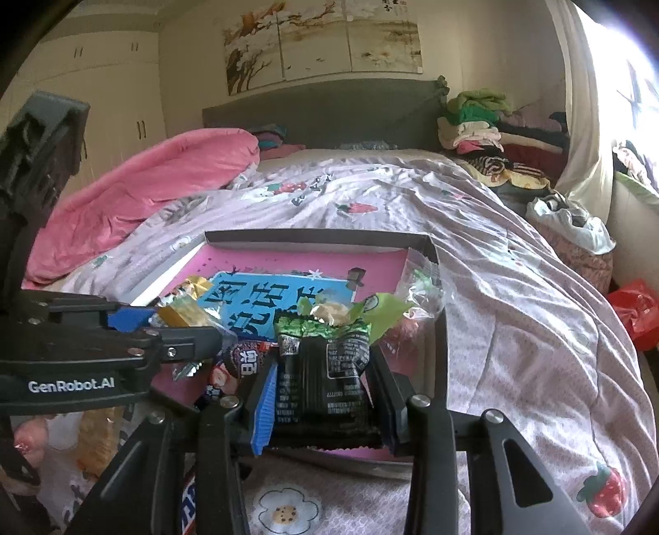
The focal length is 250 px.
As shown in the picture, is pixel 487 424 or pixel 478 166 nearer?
pixel 487 424

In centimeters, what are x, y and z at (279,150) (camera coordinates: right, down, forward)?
(-34.6, -102.3, 165.2)

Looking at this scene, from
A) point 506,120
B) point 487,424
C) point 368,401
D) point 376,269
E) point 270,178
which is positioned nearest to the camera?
point 487,424

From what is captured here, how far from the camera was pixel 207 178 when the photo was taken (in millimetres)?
736

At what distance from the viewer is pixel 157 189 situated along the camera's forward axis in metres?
0.60

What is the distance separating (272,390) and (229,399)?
0.02 m

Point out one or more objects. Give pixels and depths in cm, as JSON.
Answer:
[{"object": "pink duvet", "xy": [136, 185], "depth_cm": 55.7}]

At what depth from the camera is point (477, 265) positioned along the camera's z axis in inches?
9.66

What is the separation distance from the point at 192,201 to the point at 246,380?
580mm

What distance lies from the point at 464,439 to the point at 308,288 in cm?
19.5

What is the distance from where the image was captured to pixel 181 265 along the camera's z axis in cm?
29.3

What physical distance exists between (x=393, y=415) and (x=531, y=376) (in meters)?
0.15

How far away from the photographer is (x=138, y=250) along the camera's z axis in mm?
348

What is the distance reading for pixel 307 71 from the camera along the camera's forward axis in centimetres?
157.8

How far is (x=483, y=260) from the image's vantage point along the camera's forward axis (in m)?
0.24

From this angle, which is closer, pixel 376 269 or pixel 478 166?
pixel 376 269

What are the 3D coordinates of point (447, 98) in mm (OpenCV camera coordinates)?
(910, -1439, 1346)

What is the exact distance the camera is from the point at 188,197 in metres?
0.55
